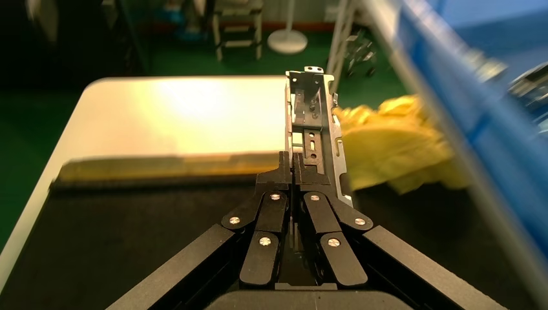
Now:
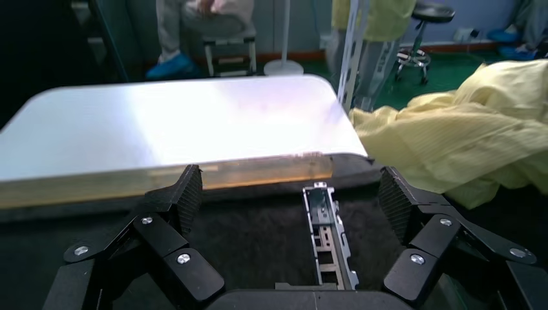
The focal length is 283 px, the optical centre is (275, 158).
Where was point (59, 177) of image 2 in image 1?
[125, 159]
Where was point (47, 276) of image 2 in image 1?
[131, 222]
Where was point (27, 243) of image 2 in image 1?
[115, 202]
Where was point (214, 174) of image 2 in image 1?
[227, 163]
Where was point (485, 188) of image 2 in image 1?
[412, 181]
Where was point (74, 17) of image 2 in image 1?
out of view
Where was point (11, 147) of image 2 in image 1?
[85, 133]
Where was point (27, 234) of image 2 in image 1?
[113, 196]
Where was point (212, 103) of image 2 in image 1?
[224, 103]
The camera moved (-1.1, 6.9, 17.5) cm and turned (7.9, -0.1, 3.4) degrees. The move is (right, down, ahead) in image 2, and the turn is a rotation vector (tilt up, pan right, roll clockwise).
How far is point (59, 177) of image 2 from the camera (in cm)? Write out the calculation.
Same point in image 1: (125, 159)
Lens distortion: small
Without the rotation = (125, 159) rotated by (-7.9, 0.1, -3.4) degrees = (125, 207)
Disparity in x = 125 - 59 = 66 px
Pixels from centre = 125 - 275 = -150 px
Depth = (focal length × move right - pixels from centre × move ahead) / disparity = (283 × (-1.1) - (-150) × 17.5) / 66 = (-311.3 - (-2625)) / 66 = 2313.7 / 66 = 35.1 cm
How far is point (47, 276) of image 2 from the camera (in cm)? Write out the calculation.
Same point in image 1: (131, 222)
Lens distortion: small
Without the rotation = (131, 222) rotated by (-7.9, 0.1, -3.4) degrees = (131, 273)
Disparity in x = 131 - 47 = 84 px
Pixels from centre = 131 - 275 = -144 px
Depth = (focal length × move right - pixels from centre × move ahead) / disparity = (283 × (-1.1) - (-144) × 17.5) / 84 = (-311.3 - (-2520)) / 84 = 2208.7 / 84 = 26.3 cm
